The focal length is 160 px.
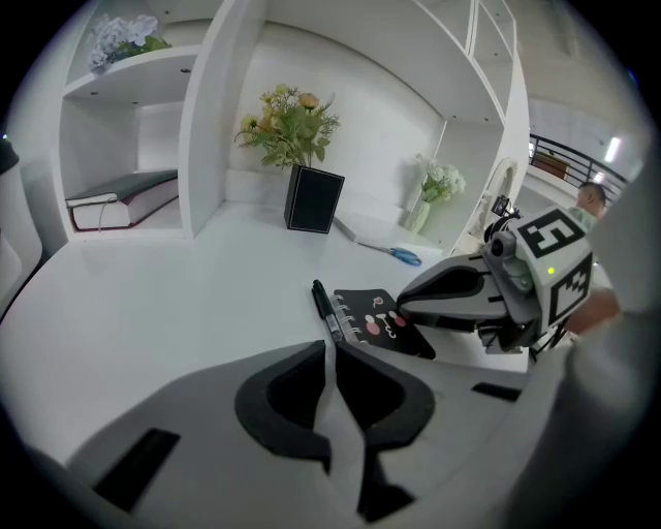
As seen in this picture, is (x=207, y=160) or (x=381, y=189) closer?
(x=207, y=160)

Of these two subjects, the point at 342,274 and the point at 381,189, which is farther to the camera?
the point at 381,189

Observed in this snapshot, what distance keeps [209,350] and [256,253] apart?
0.137m

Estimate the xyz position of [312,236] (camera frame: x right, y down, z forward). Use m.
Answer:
(-0.035, -0.055, 0.295)

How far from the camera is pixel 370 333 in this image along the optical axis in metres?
0.129

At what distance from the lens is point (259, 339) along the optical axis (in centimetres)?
10.9

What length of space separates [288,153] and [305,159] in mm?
70

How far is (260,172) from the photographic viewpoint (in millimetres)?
347

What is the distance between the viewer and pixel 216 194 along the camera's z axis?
0.879ft

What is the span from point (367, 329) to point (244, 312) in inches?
4.33

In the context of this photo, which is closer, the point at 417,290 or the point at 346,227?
the point at 417,290

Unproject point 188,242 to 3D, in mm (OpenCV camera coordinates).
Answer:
(-200, -31, 174)

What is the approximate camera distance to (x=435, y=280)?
150 millimetres

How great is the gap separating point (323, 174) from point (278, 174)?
184 mm

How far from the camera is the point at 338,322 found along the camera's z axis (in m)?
0.132

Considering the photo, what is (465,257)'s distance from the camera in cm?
14.9

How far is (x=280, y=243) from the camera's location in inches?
9.47
